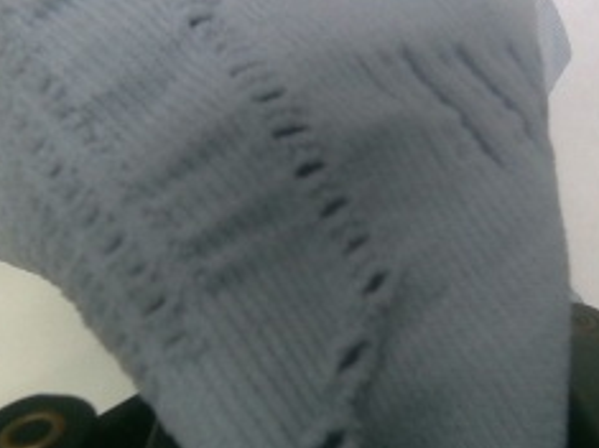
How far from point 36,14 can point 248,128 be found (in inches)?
1.11

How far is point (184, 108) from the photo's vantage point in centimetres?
6.2

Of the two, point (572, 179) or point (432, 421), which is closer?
point (432, 421)

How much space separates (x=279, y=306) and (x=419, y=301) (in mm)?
16

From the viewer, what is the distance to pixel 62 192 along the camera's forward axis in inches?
2.48

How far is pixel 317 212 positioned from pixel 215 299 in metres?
0.015

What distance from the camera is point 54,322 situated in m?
0.262

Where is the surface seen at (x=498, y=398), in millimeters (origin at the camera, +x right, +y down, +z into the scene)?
(23, 20, 62)

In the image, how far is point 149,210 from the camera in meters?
0.061

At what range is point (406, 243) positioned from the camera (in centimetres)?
6.4

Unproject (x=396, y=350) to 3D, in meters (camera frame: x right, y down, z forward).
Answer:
(0.011, 0.014, 0.062)

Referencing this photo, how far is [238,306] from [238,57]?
2.8cm

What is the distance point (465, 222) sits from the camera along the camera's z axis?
67 mm

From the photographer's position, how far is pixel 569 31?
277mm

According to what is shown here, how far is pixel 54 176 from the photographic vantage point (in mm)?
63

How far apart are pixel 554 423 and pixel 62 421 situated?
0.059 meters

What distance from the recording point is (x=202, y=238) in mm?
61

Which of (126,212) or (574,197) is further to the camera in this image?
(574,197)

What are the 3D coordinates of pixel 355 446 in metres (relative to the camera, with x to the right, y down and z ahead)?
(0.006, 0.024, 0.060)

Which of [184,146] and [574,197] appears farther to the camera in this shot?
[574,197]

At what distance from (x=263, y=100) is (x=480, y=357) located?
3.8 cm
